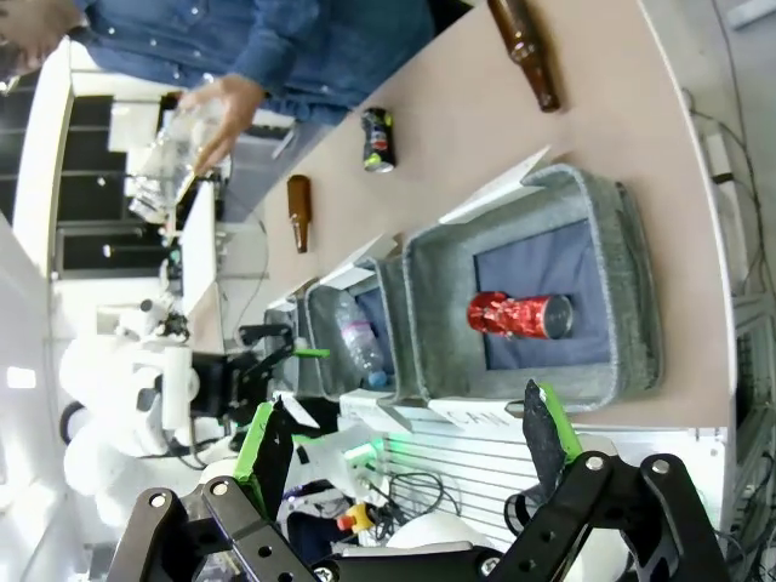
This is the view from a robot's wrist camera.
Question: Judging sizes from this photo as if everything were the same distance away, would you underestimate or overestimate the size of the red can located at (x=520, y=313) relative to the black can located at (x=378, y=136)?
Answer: overestimate

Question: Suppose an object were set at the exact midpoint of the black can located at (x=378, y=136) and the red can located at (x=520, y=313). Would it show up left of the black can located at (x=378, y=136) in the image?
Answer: no

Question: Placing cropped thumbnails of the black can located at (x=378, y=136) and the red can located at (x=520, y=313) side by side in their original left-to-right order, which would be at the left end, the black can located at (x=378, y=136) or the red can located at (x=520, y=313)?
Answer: the black can

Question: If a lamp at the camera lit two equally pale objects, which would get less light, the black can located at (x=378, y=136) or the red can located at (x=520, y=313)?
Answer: the black can

